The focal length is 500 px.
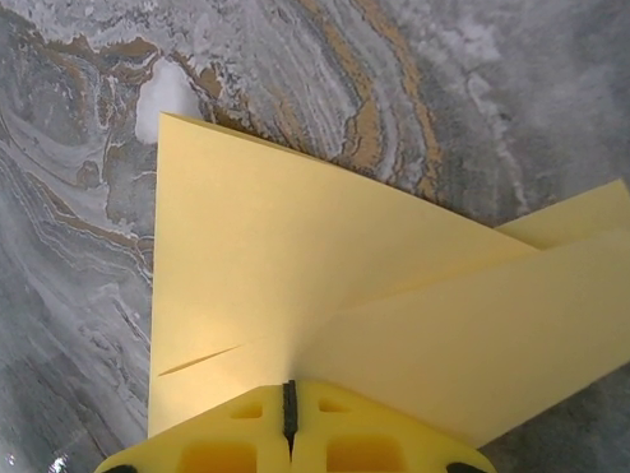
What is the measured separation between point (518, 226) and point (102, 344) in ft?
0.363

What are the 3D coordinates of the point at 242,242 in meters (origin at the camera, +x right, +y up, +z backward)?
(-0.013, -0.001, -0.091)

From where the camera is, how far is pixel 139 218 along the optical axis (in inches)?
4.26

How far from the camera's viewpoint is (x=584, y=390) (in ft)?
0.221

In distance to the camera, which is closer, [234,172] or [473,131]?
[473,131]

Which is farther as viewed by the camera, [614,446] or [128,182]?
[128,182]

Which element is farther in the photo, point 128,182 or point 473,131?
point 128,182

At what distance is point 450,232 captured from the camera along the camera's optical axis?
70mm

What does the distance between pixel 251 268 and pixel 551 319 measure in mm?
49

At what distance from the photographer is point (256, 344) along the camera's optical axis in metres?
0.096

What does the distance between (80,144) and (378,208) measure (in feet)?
0.250

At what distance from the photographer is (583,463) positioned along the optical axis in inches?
2.77

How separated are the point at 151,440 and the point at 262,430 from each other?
16mm

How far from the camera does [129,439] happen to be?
0.451 feet

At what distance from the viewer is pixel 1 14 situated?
0.116 meters

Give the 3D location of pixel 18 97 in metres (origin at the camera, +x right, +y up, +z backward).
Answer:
(-0.076, 0.036, -0.122)

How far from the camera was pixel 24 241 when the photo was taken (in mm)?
140

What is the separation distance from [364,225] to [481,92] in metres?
0.025

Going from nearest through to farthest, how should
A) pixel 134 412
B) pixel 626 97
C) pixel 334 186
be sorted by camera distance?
1. pixel 626 97
2. pixel 334 186
3. pixel 134 412

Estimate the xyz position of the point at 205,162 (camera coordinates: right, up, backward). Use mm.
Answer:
(-20, 14, -90)

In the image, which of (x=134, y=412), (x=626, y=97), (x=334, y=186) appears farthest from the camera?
(x=134, y=412)

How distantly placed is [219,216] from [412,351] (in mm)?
41

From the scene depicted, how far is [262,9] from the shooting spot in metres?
0.077
